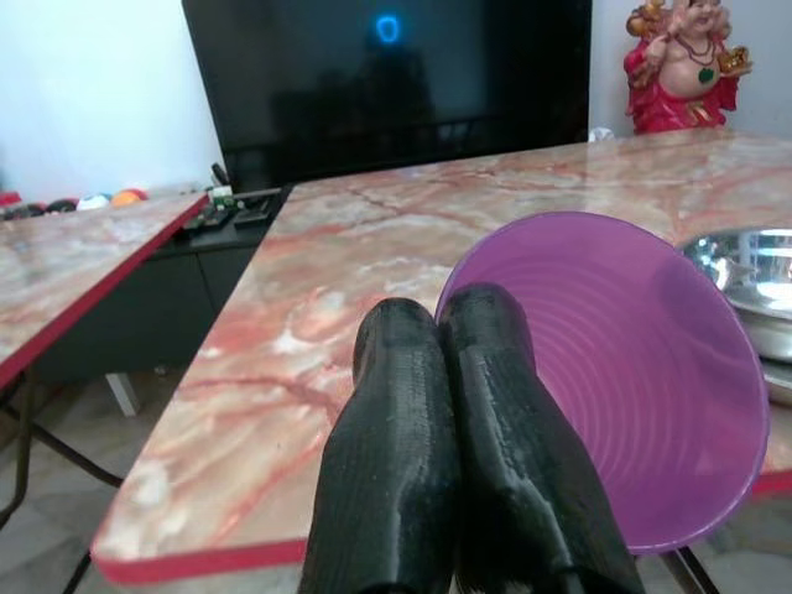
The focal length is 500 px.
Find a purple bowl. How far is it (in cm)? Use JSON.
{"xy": [631, 373], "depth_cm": 14.4}
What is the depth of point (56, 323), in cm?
52.4
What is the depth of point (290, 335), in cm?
43.8
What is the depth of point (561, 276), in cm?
14.3
